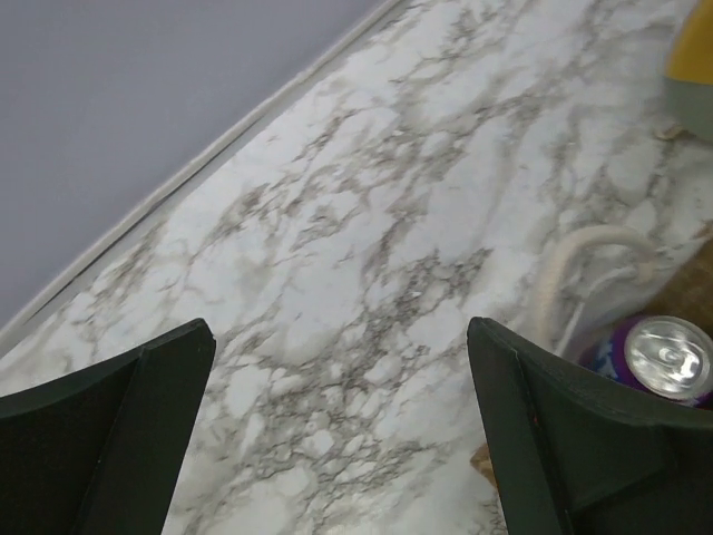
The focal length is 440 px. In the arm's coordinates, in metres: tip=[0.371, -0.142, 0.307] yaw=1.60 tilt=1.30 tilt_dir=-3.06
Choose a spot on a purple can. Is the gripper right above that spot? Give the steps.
Purple can: at (660, 356)
Spot straight below the gripper: (413, 416)
Gap right in the picture ≈ 0.173 m
Gap up in the picture ≈ 0.020 m
Picture right, in the arm's axes = (cos(yaw), sin(yaw)) = (cos(1.60), sin(1.60)) = (-0.029, 1.000)
Picture up, in the arm's axes = (-sin(yaw), cos(yaw)) = (-1.000, -0.029)
Move = gap right × picture right + gap up × picture up = 0.173 × (-0.029, 1.000) + 0.020 × (-1.000, -0.029) = (-0.025, 0.172) m
Goal = tip + move = (0.371, -0.142) + (-0.025, 0.172) = (0.346, 0.030) m
Length of the move = √((-0.025)² + 0.172²) = 0.174 m
Lined up (within 0.02 m)? 0.174 ≥ 0.02, so no
